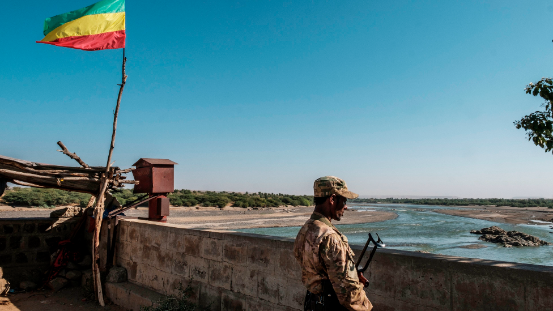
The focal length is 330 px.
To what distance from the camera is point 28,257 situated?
784 cm

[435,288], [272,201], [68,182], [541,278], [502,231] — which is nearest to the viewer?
[541,278]

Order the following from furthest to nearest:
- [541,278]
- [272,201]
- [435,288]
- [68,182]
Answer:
[272,201] > [68,182] > [435,288] > [541,278]

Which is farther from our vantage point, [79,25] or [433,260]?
[79,25]

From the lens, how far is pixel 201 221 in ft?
99.9

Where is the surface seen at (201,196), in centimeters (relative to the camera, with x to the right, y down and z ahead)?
(-1026, 570, 4606)

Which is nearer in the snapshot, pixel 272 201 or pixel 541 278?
pixel 541 278

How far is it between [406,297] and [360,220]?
37316mm

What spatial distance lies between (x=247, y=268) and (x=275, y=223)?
2773 centimetres

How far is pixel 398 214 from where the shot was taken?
170 feet

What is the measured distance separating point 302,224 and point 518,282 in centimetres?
2875

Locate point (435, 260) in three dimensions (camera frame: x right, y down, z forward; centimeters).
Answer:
(144, 95, 301)

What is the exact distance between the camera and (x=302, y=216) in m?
41.8

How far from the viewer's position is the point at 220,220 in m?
32.8

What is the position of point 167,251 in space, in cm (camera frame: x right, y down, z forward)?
(-194, 172, 599)

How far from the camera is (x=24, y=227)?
7848mm

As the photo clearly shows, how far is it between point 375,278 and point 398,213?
56.1m

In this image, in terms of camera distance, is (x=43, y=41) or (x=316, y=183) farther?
(x=43, y=41)

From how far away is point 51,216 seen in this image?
8.40 meters

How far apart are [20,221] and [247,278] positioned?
6.46 meters

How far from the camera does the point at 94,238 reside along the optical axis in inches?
270

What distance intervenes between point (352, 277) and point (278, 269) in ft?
7.00

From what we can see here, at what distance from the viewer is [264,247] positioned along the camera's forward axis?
14.5 feet
